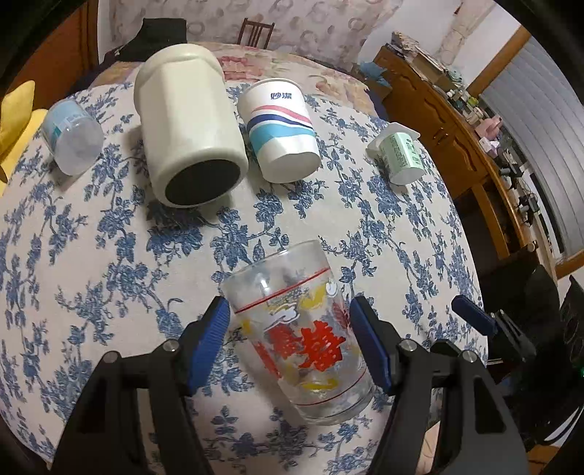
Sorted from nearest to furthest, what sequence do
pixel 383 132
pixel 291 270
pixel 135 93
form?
1. pixel 291 270
2. pixel 135 93
3. pixel 383 132

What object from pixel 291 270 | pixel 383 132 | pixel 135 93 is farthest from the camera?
pixel 383 132

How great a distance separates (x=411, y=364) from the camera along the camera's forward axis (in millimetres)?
60

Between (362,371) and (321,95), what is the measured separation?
3.300ft

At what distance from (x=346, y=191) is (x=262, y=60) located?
104.6 cm

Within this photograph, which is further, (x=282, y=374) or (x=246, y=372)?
(x=246, y=372)

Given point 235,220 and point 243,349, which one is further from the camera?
point 235,220

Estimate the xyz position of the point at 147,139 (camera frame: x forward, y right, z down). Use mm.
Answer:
(114, -94, -68)

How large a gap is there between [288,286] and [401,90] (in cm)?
185.6

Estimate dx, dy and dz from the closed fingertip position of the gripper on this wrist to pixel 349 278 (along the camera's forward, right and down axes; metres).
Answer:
(0.057, 0.051, -0.004)

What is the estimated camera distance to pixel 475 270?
0.276 metres

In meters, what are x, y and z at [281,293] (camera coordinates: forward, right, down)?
(0.093, -0.004, 0.022)

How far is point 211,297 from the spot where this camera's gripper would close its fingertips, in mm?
56

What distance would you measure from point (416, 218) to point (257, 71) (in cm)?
93.2

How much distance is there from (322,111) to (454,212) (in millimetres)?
276

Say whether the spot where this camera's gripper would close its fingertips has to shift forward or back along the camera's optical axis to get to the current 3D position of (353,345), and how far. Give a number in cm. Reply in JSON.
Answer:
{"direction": "back", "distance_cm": 2.7}

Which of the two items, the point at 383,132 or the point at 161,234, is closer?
the point at 161,234

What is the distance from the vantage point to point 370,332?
0.273ft

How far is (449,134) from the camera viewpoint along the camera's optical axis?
3.227 feet

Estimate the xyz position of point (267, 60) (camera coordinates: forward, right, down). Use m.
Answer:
(0.835, -0.112, -0.901)

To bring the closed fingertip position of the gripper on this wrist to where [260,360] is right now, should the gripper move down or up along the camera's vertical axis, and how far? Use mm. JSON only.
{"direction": "down", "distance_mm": 46}

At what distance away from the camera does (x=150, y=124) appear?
0.112 m

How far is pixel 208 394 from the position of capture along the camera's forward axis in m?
0.117

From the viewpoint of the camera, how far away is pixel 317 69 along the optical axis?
37.15 inches

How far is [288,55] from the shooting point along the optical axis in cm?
93.8

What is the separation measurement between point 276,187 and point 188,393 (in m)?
0.176

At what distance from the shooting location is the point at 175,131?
0.351ft
